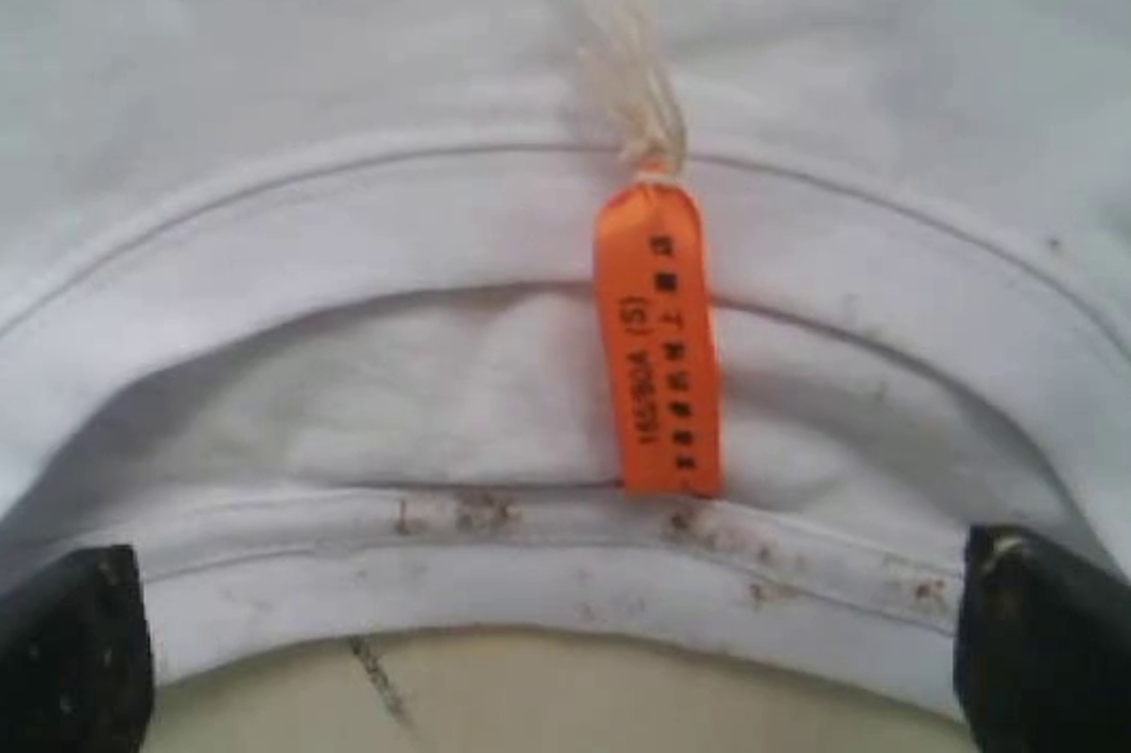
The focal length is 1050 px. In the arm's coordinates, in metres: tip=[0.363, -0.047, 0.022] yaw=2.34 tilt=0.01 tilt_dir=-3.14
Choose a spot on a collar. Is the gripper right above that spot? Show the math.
Collar: pixel (498, 530)
Going straight down, the gripper lands at: (546, 472)
Offset right in the picture ≈ -0.008 m
Offset up in the picture ≈ -0.011 m
Picture right, in the arm's axes = (cos(yaw), sin(yaw)) = (cos(2.34), sin(2.34)) = (-0.696, 0.718)
Picture up, in the arm's axes = (-sin(yaw), cos(yaw)) = (-0.718, -0.696)
Move = offset right × picture right + offset up × picture up = -0.008 × (-0.696, 0.718) + (-0.011) × (-0.718, -0.696) = (0.013, 0.002) m
New position = tip + move = (0.363, -0.047) + (0.013, 0.002) = (0.376, -0.045) m
Distance to move = √(0.013² + 0.002²) = 0.013 m
Lined up (within 0.02 m)? 0.013 < 0.02, so yes
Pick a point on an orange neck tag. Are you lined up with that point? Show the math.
Orange neck tag: pixel (655, 340)
Going straight down, the gripper lands at: (546, 472)
Offset right in the picture ≈ 0.013 m
Offset up in the picture ≈ 0.024 m
Picture right, in the arm's axes = (cos(yaw), sin(yaw)) = (cos(2.34), sin(2.34)) = (-0.696, 0.718)
Picture up, in the arm's axes = (-sin(yaw), cos(yaw)) = (-0.718, -0.696)
Move = offset right × picture right + offset up × picture up = 0.013 × (-0.696, 0.718) + 0.024 × (-0.718, -0.696) = (-0.026, -0.007) m
New position = tip + move = (0.363, -0.047) + (-0.026, -0.007) = (0.337, -0.054) m
Distance to move = √((-0.026)² + (-0.007)²) = 0.027 m
Lined up (within 0.02 m)? 0.027 ≥ 0.02, so no
